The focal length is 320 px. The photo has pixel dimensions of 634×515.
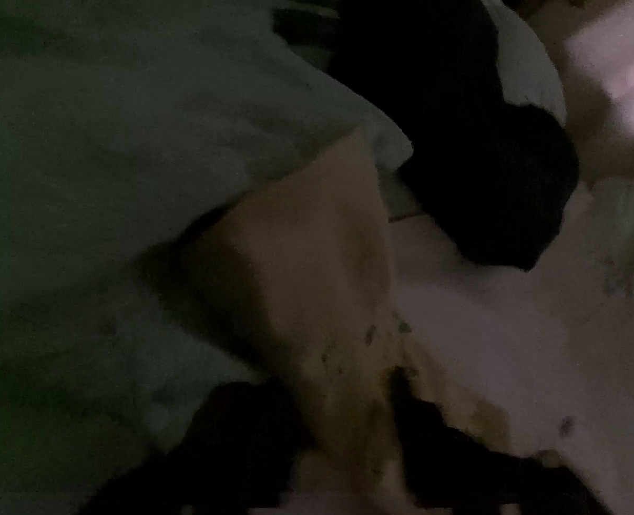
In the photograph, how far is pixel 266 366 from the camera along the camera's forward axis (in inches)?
3.50

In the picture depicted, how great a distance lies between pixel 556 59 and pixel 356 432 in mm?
1394

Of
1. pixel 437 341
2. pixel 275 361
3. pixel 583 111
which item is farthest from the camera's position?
pixel 583 111

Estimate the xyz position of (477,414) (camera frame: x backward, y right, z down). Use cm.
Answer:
(-13.1, 7.7, 7.6)

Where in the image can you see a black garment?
(462, 143)

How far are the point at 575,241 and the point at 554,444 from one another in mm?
351

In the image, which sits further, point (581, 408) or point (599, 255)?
point (599, 255)

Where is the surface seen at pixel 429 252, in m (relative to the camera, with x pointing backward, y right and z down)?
(-0.174, 0.062, -0.004)

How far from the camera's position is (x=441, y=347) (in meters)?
0.140

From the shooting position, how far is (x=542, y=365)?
20.1cm

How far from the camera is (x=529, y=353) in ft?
0.641

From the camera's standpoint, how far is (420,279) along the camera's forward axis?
6.13 inches

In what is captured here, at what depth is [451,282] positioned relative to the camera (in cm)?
17.2

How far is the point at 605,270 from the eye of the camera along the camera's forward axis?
368 mm

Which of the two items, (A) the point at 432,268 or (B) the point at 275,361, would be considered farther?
(A) the point at 432,268

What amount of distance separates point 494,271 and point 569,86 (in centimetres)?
118.3

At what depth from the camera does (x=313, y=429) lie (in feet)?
0.281

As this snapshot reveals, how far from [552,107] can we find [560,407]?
23.97 inches
